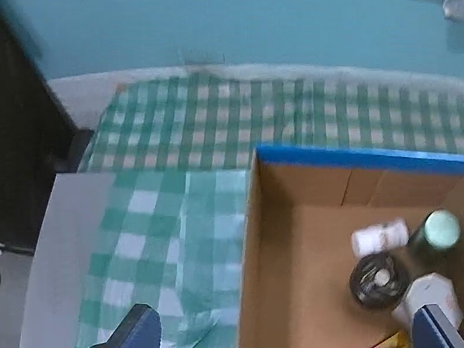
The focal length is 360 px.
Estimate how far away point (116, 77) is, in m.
0.95
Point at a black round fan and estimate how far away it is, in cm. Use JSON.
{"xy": [375, 280], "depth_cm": 35.7}
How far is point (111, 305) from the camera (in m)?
0.37
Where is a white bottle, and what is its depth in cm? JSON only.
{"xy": [378, 237], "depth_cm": 37.4}
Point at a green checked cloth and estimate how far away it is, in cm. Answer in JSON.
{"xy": [170, 283], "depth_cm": 38.5}
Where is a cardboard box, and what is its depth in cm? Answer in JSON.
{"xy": [287, 341], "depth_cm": 35.7}
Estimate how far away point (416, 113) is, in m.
0.91
